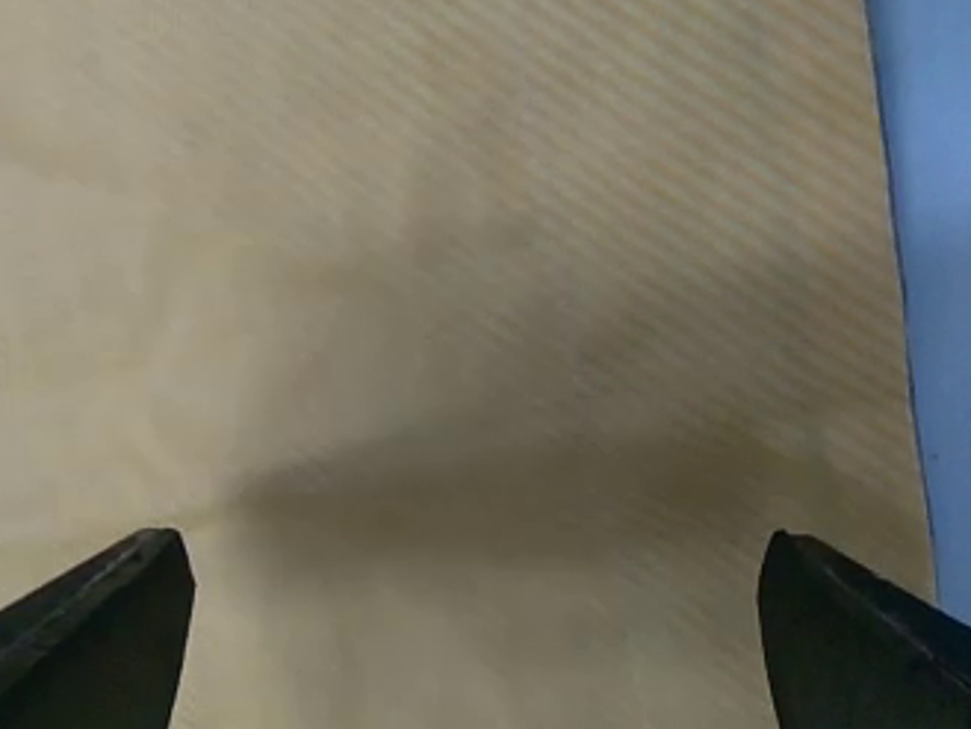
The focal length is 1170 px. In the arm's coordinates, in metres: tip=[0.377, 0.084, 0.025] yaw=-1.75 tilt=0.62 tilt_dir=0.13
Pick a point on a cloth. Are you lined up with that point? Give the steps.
Cloth: at (296, 131)
Spot straight below the gripper: (486, 525)
Gap right in the picture ≈ -0.025 m
Gap up in the picture ≈ 0.052 m
Picture right, in the arm's axes = (cos(yaw), sin(yaw)) = (cos(-1.75), sin(-1.75)) = (-0.178, -0.984)
Picture up, in the arm's axes = (-sin(yaw), cos(yaw)) = (0.984, -0.178)
Move = gap right × picture right + gap up × picture up = -0.025 × (-0.178, -0.984) + 0.052 × (0.984, -0.178) = (0.056, 0.015) m
Target = tip + move = (0.377, 0.084) + (0.056, 0.015) = (0.433, 0.099) m
Distance to move = √(0.056² + 0.015²) = 0.058 m
Lined up (within 0.02 m)? 0.058 ≥ 0.02, so no
